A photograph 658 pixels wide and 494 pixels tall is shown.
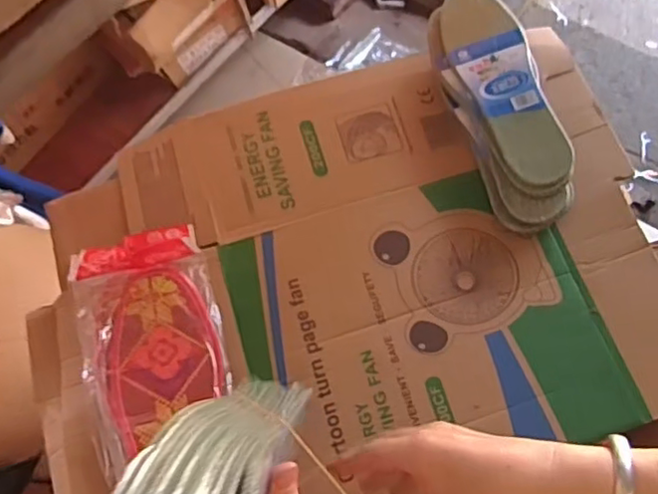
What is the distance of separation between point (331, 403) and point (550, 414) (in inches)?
7.04

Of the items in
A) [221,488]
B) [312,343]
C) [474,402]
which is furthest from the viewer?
[312,343]

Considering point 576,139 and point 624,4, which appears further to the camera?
point 624,4

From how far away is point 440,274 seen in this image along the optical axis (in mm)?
546

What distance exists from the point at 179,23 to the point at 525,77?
62.7 cm

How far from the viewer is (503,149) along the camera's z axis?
545 mm

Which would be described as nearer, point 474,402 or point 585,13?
point 474,402

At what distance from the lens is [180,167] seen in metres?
0.628

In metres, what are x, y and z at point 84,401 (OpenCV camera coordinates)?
(-0.193, 0.126, 0.530)

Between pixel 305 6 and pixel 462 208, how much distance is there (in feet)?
3.014

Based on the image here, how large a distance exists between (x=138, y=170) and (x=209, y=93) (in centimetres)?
71.0

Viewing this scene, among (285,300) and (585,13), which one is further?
(585,13)

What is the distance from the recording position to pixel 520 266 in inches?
21.18

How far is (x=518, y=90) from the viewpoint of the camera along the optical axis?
559 mm

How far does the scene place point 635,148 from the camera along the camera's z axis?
3.791 ft

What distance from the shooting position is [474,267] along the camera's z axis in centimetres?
54.4

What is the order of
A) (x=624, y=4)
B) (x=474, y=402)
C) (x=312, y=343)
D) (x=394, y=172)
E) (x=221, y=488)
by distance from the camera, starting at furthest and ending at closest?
(x=624, y=4) → (x=394, y=172) → (x=312, y=343) → (x=474, y=402) → (x=221, y=488)

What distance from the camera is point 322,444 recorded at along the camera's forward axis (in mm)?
497

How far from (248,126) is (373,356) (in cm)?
26.1

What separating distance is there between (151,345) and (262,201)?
0.537 ft

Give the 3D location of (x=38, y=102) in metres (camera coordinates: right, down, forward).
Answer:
(-0.445, -0.222, 1.076)

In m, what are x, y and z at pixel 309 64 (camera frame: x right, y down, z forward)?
(-0.032, -0.359, 1.282)

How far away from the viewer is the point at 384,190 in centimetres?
58.9
